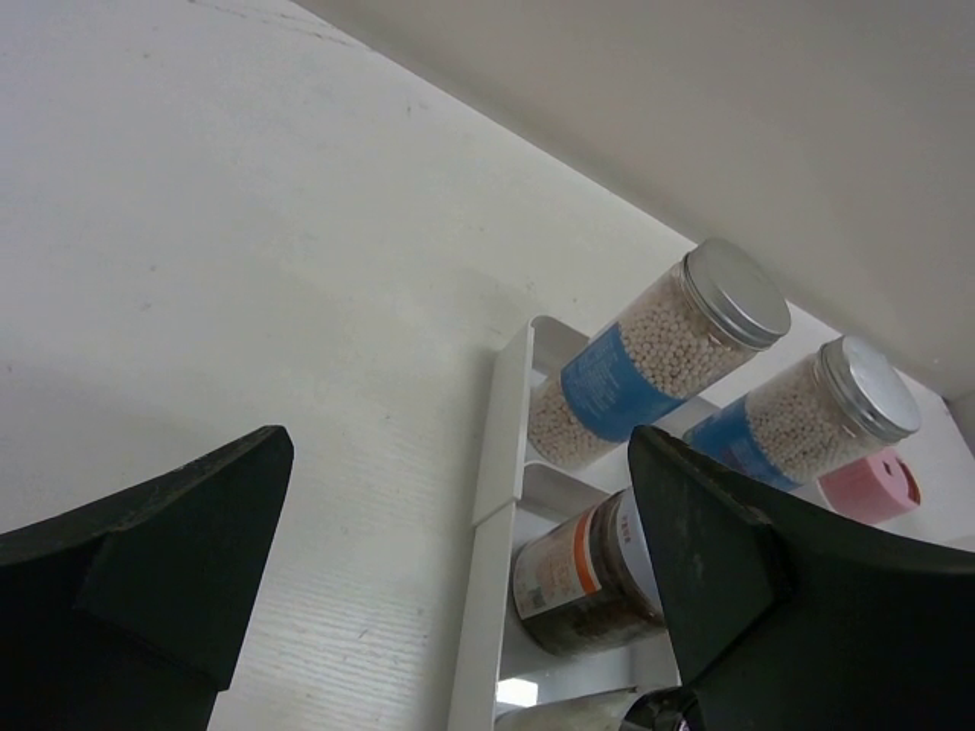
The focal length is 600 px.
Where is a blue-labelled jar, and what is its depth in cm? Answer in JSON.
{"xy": [716, 311], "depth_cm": 26.2}
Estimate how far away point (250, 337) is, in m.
0.304
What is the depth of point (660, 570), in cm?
12.5
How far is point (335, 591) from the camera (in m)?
0.256
